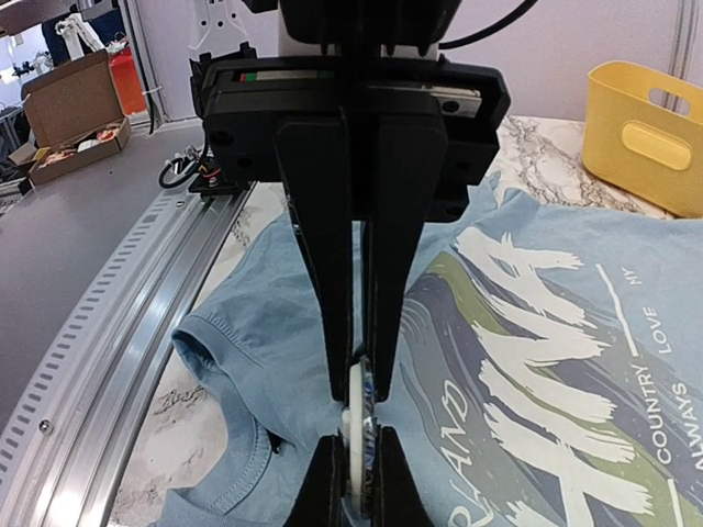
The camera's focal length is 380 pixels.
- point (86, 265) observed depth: 33.9 centimetres
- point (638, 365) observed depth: 19.5 centimetres
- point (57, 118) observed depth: 58.5 centimetres
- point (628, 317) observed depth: 22.6 centimetres
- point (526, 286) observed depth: 26.1 centimetres
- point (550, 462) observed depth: 16.2 centimetres
